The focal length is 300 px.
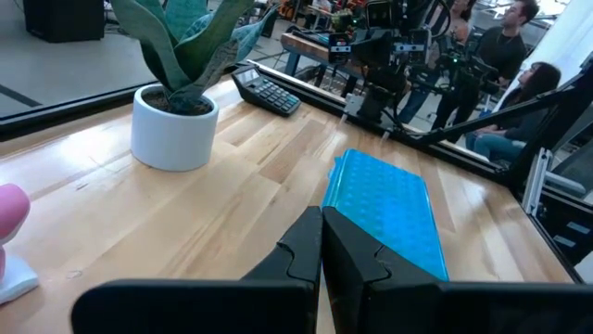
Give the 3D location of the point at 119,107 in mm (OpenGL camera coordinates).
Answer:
(-266, 93, -440)

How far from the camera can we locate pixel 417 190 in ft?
1.23

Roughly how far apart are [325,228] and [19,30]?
379.0cm

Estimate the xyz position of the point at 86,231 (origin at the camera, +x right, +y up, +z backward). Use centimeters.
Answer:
(-18.3, -5.3, -25.6)

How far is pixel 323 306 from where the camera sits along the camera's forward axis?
0.27 meters

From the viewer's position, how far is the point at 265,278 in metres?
0.06

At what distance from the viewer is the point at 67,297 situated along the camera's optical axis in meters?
0.21

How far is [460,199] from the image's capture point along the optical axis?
552mm

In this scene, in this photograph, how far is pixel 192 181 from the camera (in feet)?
1.17

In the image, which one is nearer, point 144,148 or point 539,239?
point 144,148

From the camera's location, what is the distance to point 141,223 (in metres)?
0.28

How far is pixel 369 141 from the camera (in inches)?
26.01

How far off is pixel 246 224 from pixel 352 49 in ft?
1.34

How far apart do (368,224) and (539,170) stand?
1.870 ft

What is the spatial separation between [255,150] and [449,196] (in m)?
0.37

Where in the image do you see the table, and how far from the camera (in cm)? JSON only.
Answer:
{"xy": [269, 199], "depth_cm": 37.4}

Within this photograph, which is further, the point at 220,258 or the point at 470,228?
the point at 470,228

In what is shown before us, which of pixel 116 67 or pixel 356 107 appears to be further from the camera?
pixel 116 67
